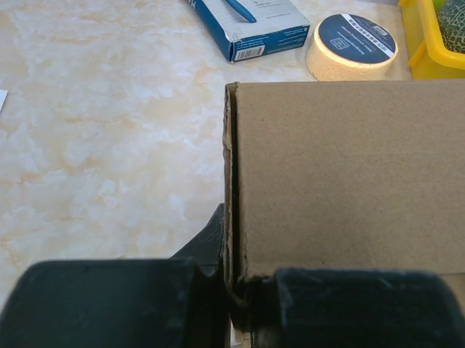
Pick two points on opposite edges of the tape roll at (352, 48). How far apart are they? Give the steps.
True size ≈ 10.4 cm
Edge pixels: (310, 47), (397, 47)
Apparent size = 397 − 310 = 87 px
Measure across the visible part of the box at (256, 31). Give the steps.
True size ≈ 12.8 cm
Edge pixels: (208, 31), (308, 31)
Apparent size = 308 − 208 = 100 px
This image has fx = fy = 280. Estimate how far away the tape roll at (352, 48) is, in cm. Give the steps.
Distance from the camera = focal length × true size ÷ apparent size = 280 × 10.4 ÷ 87 = 33.5 cm
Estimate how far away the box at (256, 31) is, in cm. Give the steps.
Distance from the camera = focal length × true size ÷ apparent size = 280 × 12.8 ÷ 100 = 35.8 cm
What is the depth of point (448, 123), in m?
0.088
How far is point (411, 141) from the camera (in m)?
0.085
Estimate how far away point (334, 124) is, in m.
0.088
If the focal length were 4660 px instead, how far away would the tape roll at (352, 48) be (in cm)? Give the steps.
Distance from the camera = focal length × true size ÷ apparent size = 4660 × 10.4 ÷ 87 = 557.1 cm
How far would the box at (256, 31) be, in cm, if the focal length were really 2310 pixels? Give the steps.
Distance from the camera = focal length × true size ÷ apparent size = 2310 × 12.8 ÷ 100 = 295.7 cm
